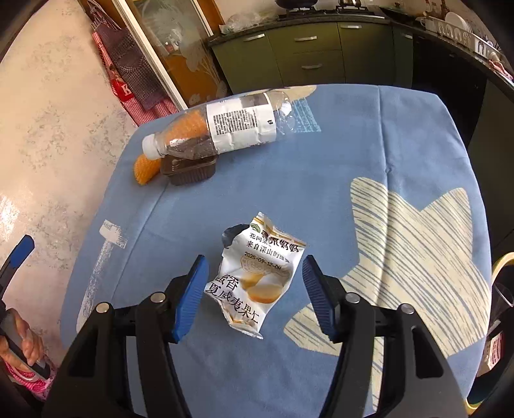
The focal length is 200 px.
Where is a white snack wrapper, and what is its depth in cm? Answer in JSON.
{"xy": [257, 267], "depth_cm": 13.0}
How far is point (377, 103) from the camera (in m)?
0.202
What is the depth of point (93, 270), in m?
0.228
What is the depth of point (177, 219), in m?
0.218
